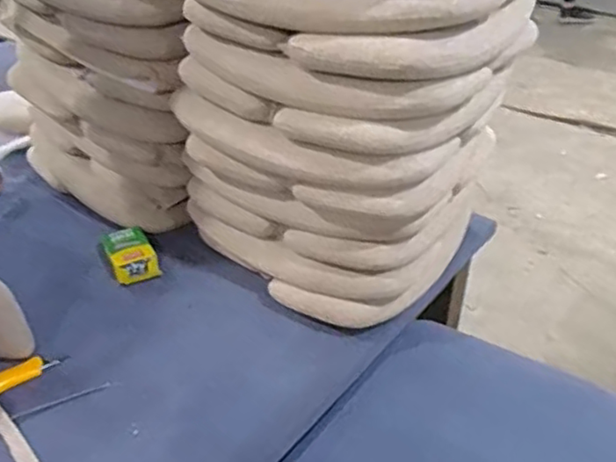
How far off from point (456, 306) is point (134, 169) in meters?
0.753

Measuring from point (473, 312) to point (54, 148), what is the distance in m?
1.458

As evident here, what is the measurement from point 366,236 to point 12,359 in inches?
23.04

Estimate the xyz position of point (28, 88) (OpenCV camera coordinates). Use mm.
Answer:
(-583, -298, 1348)

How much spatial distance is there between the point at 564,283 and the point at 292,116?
185.4cm

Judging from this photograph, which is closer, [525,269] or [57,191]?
[57,191]

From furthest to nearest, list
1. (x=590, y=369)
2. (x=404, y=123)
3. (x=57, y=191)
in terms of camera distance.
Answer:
(x=590, y=369) > (x=57, y=191) > (x=404, y=123)

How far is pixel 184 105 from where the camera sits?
3.426 ft

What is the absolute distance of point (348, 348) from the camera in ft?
3.503

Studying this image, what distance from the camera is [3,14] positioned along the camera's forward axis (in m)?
1.213

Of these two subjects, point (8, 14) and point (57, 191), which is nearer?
point (8, 14)

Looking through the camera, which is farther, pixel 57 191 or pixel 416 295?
pixel 57 191

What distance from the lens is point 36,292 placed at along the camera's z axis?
1.147 metres

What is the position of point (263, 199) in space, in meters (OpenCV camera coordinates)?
(-0.072, -0.050, 1.044)

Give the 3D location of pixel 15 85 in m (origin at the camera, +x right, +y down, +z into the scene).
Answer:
(-0.615, -0.306, 1.358)

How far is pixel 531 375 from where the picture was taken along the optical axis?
1062mm

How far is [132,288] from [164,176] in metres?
0.221

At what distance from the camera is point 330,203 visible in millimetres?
946

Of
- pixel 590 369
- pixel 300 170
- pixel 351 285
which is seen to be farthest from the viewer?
pixel 590 369

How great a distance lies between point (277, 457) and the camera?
2.972ft

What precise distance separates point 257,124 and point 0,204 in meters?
0.843

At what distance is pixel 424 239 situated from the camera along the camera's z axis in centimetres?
104.5

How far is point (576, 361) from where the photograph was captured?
6.862 ft
